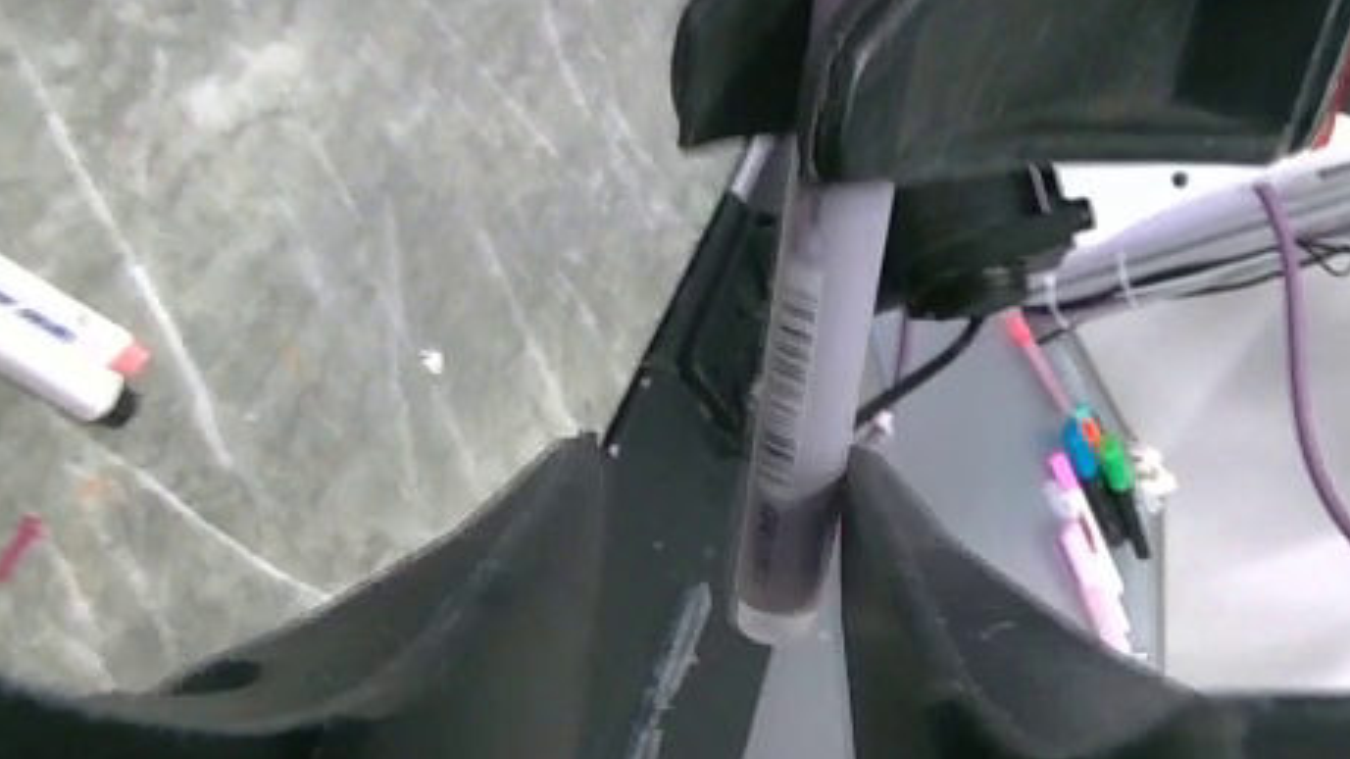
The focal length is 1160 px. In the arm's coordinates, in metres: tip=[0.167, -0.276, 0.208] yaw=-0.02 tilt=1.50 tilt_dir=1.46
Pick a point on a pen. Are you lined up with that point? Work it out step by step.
Pen: pixel (833, 236)
Going straight down, the gripper lands at: (19, 694)
Gap right in the picture ≈ -0.029 m (measured in the arm's xy plane; from this camera angle, the point appears right of the landing spot)
Gap up in the picture ≈ 0.002 m
Picture right, in the arm's axes = (cos(yaw), sin(yaw)) = (cos(-0.02), sin(-0.02)) = (1.000, -0.020)
Picture up, in the arm's axes = (-sin(yaw), cos(yaw)) = (0.020, 1.000)
Move = gap right × picture right + gap up × picture up = -0.029 × (1.000, -0.020) + 0.002 × (0.020, 1.000) = (-0.029, 0.003) m
Goal = tip + move = (0.167, -0.276) + (-0.029, 0.003) = (0.138, -0.273) m
Length of the move = √((-0.029)² + 0.003²) = 0.029 m
Lined up (within 0.02 m)? 0.029 ≥ 0.02, so no
